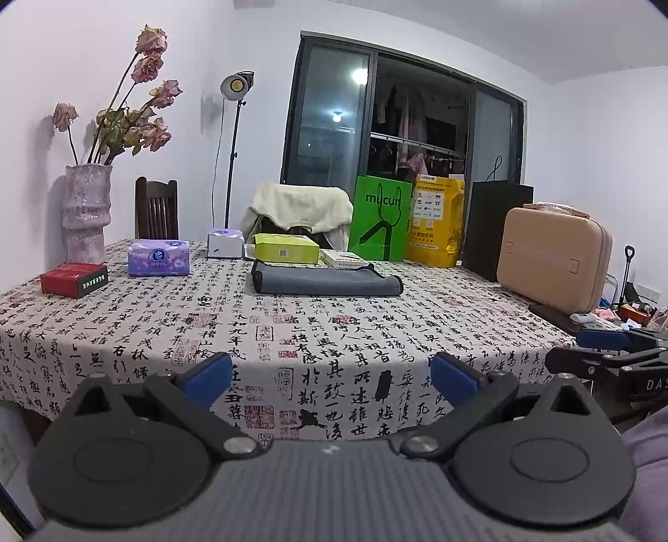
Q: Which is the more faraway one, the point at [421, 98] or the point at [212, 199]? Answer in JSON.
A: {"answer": "point at [421, 98]"}
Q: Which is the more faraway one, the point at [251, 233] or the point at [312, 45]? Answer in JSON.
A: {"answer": "point at [312, 45]"}
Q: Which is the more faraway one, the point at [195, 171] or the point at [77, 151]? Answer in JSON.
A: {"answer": "point at [195, 171]"}
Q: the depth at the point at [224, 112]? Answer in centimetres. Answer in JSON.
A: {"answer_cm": 182}
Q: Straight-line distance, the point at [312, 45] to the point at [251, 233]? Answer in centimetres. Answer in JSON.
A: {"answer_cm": 172}
